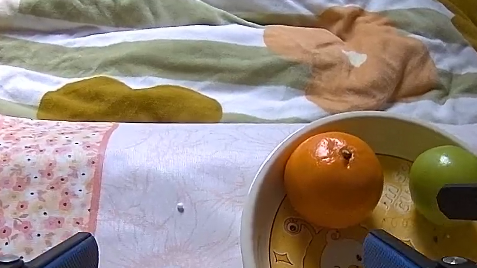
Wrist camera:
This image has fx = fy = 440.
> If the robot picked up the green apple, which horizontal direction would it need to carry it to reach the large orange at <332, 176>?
left
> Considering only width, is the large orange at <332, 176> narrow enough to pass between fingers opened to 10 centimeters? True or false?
true
